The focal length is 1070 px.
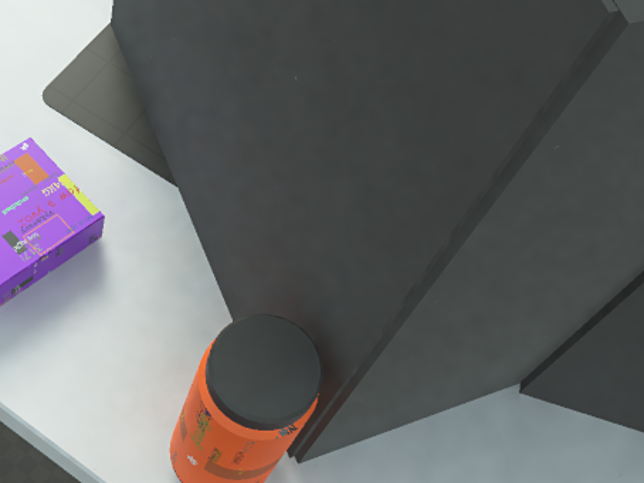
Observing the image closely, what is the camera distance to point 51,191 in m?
0.67

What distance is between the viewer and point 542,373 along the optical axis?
68.3cm

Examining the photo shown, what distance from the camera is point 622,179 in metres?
0.42

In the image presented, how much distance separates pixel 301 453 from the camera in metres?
0.65

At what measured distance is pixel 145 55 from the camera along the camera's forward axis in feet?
2.36

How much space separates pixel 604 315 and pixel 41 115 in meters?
0.39

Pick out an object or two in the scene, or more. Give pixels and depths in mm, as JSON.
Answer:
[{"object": "jar", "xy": [246, 407], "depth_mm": 514}, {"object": "box", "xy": [7, 224], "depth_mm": 654}]

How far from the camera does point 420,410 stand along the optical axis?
0.66 m

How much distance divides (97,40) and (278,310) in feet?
0.92

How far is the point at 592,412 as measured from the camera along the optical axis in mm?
714

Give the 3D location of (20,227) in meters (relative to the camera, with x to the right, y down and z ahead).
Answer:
(-0.184, -0.009, 0.656)

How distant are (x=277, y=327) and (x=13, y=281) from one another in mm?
195

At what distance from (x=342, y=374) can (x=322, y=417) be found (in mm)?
59

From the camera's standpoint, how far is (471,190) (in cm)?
39.0

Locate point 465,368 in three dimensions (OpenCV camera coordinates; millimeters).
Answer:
(82, 73, 612)
